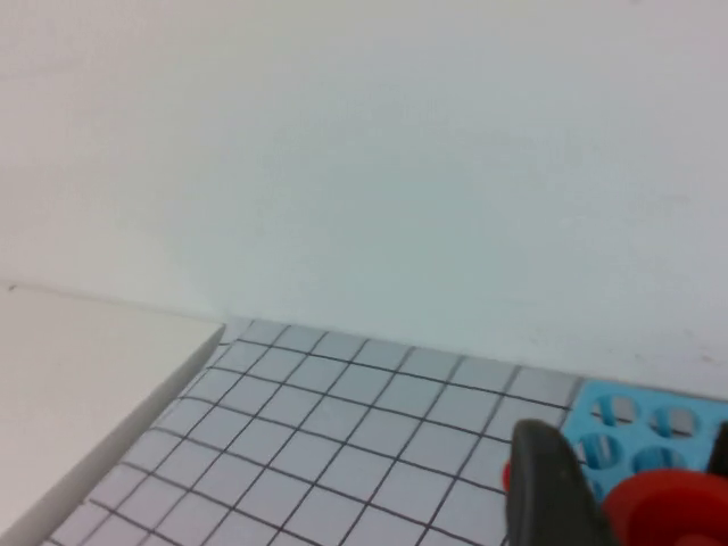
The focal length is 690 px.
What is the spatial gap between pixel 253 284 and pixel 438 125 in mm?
283

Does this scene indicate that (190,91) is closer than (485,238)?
No

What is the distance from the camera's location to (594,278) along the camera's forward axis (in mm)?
436

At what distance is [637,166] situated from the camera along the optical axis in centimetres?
37.9

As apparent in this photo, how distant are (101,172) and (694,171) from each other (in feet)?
1.708

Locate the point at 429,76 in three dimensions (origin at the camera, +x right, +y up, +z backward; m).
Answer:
(0.045, 0.124, -0.414)

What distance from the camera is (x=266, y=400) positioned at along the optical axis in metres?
0.567

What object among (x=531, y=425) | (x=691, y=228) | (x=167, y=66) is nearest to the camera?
(x=531, y=425)

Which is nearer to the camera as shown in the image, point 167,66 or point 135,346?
point 167,66

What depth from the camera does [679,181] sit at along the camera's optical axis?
372mm

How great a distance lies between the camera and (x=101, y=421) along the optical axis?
62.9 centimetres

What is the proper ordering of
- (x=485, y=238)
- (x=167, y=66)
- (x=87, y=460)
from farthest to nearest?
(x=87, y=460)
(x=167, y=66)
(x=485, y=238)

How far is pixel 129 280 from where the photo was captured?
77.3cm

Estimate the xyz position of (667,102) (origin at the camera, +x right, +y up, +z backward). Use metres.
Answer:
(0.159, 0.091, -0.352)

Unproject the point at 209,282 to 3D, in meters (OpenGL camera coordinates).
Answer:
(-0.145, -0.001, -0.686)

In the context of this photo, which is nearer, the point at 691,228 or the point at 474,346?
the point at 691,228

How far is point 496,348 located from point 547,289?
79 millimetres

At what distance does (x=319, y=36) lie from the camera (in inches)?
17.26

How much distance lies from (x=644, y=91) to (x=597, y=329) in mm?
166

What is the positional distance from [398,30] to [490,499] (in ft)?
0.952

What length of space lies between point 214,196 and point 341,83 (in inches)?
7.55

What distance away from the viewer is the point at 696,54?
0.333 m

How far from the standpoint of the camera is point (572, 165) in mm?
399
